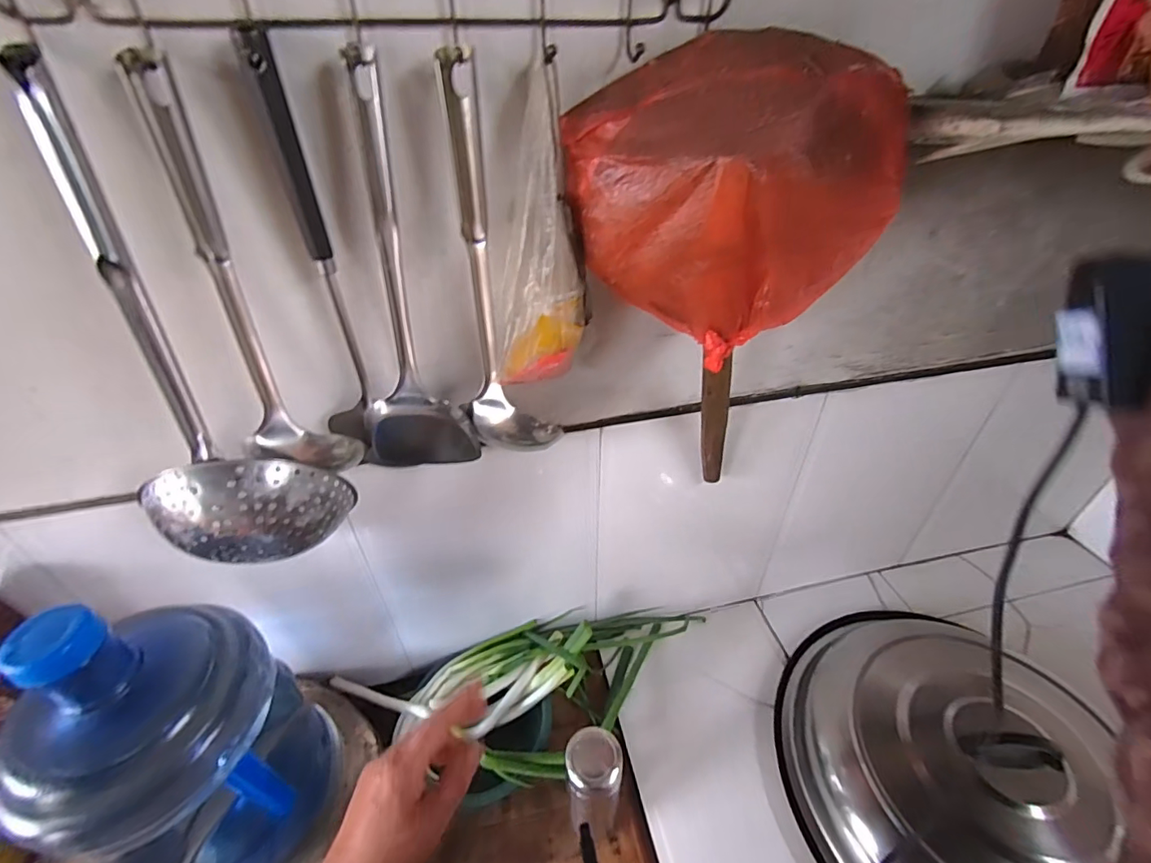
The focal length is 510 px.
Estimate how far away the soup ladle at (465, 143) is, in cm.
43.6
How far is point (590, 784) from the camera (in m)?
0.58
